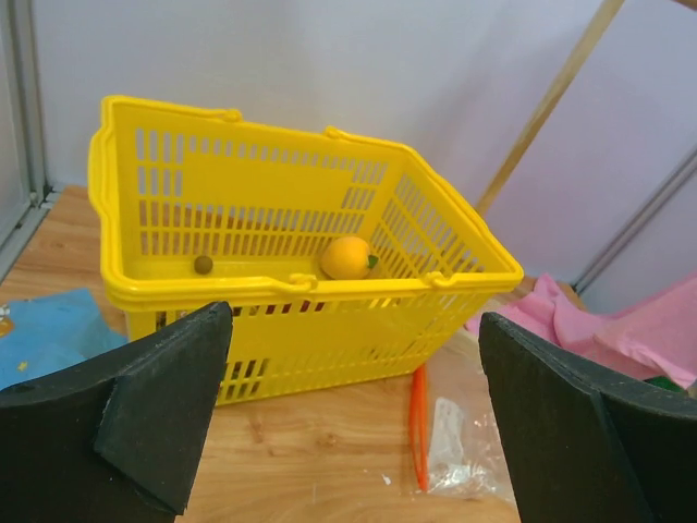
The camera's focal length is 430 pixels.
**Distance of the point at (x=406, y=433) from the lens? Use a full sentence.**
Seen from the camera, the point at (x=406, y=433) lies at a depth of 57.3 cm.

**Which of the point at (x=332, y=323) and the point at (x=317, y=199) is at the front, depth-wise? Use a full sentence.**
In the depth comparison of the point at (x=332, y=323) and the point at (x=317, y=199), the closer one is the point at (x=332, y=323).

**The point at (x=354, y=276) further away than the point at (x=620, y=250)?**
nope

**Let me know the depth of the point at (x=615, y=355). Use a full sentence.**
The camera is separated from the point at (x=615, y=355) by 59.7 cm.

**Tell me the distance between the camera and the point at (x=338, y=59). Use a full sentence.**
Seen from the camera, the point at (x=338, y=59) lies at a depth of 66.0 cm.

